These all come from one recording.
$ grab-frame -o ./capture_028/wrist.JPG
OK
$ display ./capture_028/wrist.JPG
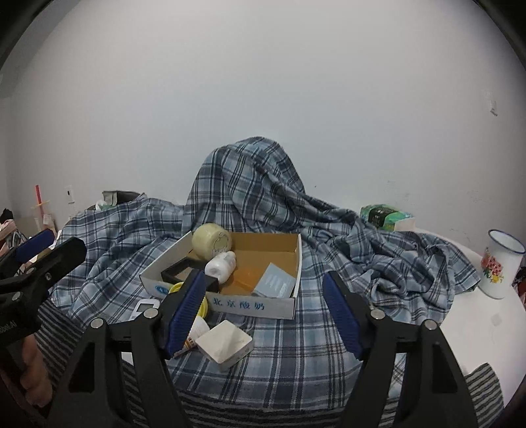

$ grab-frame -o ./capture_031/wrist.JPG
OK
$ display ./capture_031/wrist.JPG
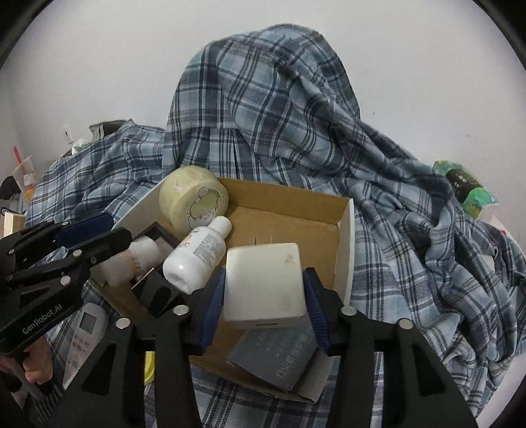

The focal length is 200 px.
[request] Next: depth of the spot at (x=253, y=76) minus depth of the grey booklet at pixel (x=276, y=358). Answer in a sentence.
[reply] Depth-wise, the spot at (x=253, y=76) exceeds the grey booklet at pixel (x=276, y=358) by 0.088 m.
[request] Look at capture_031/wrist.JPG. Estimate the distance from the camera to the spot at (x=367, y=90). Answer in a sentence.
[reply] The spot at (x=367, y=90) lies at roughly 0.271 m from the camera.
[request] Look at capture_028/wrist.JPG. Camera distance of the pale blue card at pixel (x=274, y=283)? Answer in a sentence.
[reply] Measured from the camera, the pale blue card at pixel (x=274, y=283) is 0.261 m away.
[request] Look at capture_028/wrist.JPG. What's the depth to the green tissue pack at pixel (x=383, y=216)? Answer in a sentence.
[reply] The estimated depth of the green tissue pack at pixel (x=383, y=216) from the camera is 0.436 m.
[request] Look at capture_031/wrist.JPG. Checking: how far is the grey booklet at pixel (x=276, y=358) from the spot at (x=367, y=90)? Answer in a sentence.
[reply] Taking depth into account, the grey booklet at pixel (x=276, y=358) and the spot at (x=367, y=90) are 0.401 m apart.
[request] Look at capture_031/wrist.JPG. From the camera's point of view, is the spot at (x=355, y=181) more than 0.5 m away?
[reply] no
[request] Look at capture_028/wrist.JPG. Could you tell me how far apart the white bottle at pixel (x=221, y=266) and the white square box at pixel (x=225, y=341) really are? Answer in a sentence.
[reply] The Euclidean distance from the white bottle at pixel (x=221, y=266) to the white square box at pixel (x=225, y=341) measures 0.128 m.
